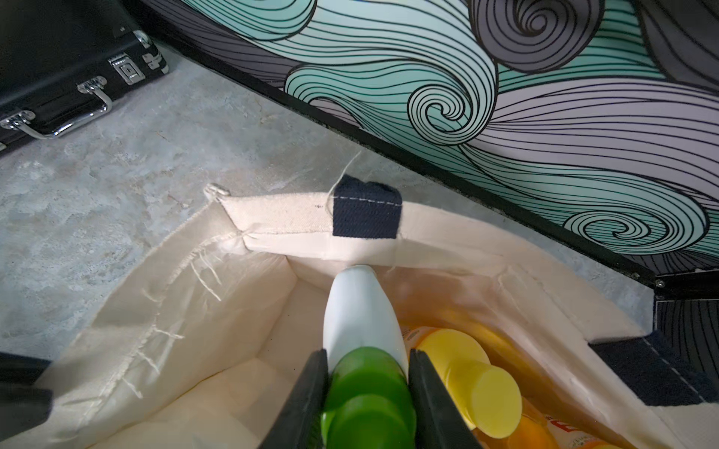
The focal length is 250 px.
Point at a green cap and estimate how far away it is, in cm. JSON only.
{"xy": [368, 417], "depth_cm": 6.2}
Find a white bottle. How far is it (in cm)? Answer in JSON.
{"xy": [360, 318], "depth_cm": 10.4}
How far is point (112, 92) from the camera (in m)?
0.39
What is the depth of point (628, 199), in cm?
35.2
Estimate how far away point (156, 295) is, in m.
0.13
